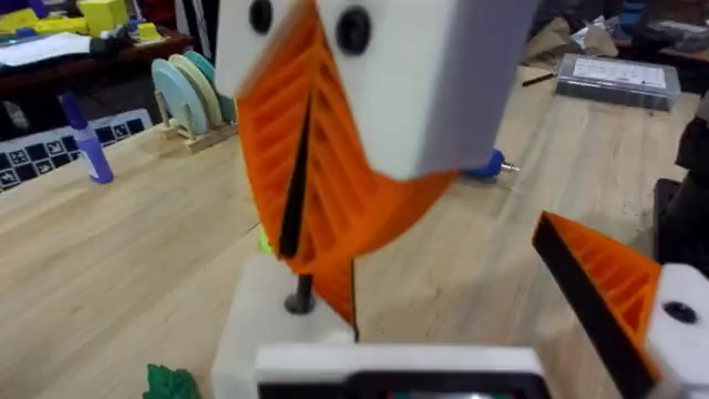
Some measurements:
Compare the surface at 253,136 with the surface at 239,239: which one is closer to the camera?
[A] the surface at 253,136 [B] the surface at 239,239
A
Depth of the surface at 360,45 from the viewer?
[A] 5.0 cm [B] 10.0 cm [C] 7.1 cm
B
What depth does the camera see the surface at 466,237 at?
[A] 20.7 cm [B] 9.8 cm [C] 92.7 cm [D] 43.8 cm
D
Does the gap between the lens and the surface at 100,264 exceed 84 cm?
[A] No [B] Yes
A
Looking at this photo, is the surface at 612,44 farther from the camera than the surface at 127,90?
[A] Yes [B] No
B
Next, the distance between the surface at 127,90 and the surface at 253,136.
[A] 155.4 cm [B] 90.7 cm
A
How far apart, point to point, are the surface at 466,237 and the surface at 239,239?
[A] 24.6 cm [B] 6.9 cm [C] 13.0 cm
A
